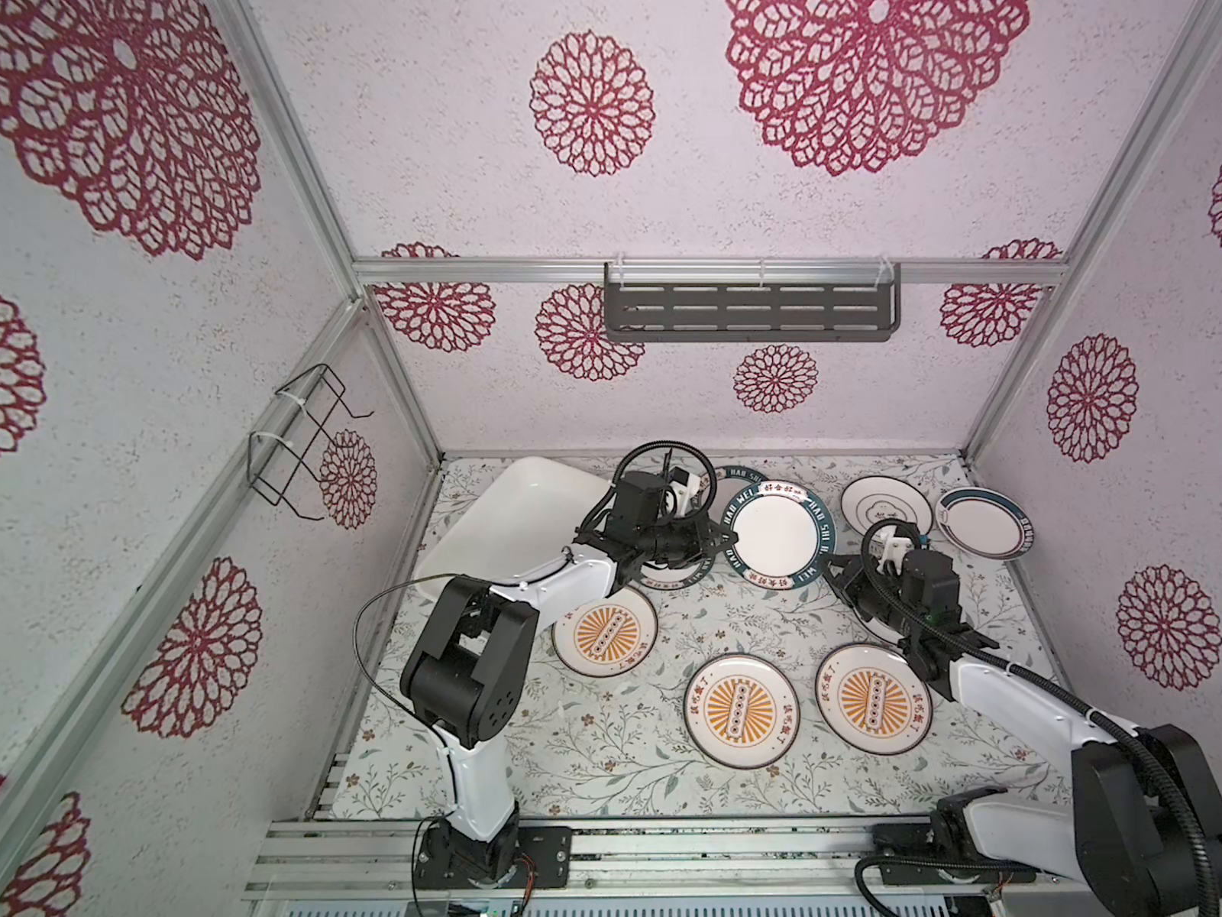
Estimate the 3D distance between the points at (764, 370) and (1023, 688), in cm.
76.4
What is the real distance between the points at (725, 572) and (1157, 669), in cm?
65.3
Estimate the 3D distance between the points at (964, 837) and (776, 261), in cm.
86.3
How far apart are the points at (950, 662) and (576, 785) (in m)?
0.54
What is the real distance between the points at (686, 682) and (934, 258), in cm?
81.7
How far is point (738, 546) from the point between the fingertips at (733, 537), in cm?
1.9
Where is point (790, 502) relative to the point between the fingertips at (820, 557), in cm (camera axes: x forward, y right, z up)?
3.7, -4.0, 8.5
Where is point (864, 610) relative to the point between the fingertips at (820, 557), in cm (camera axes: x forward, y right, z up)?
-8.5, 4.0, -6.7
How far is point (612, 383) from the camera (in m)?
1.16
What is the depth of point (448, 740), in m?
0.54
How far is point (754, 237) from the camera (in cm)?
93.0
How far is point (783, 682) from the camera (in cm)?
90.3
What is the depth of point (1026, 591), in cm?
108.1
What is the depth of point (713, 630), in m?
0.97
